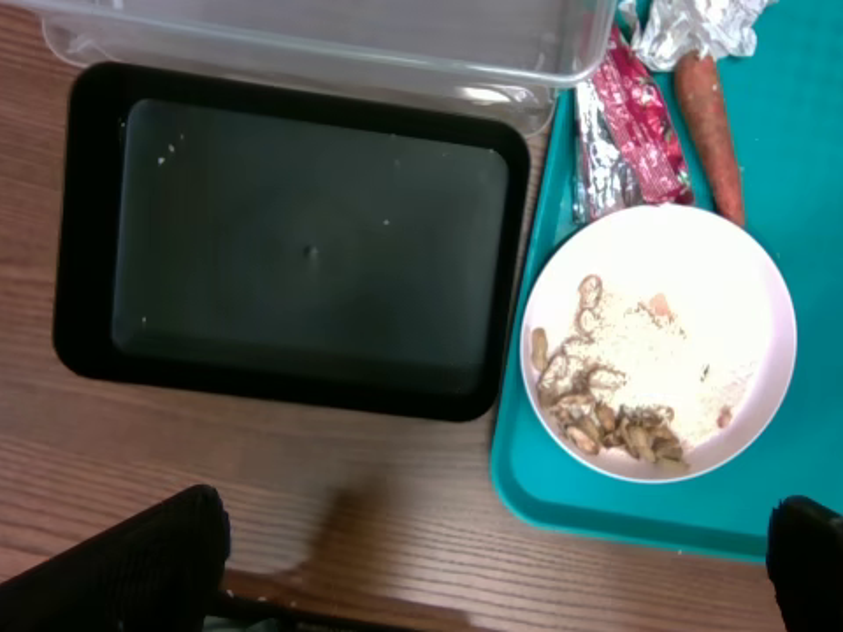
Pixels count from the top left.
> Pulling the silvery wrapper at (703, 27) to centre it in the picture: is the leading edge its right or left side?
left
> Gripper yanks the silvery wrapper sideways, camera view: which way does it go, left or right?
left
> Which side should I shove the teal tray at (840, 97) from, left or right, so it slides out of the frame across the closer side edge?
left
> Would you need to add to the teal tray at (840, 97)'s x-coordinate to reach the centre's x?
no
